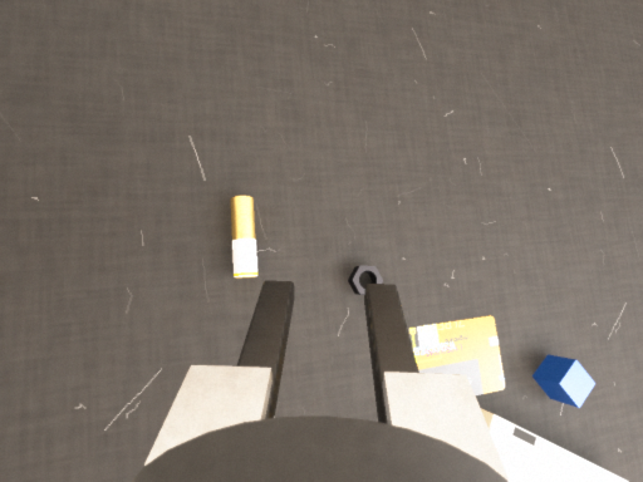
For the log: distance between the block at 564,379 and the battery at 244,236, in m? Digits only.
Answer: 0.244
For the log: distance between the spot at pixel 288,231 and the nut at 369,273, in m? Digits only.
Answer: 0.063
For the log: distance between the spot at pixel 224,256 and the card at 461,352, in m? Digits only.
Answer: 0.182
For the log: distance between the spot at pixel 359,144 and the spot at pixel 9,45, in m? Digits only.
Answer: 0.224
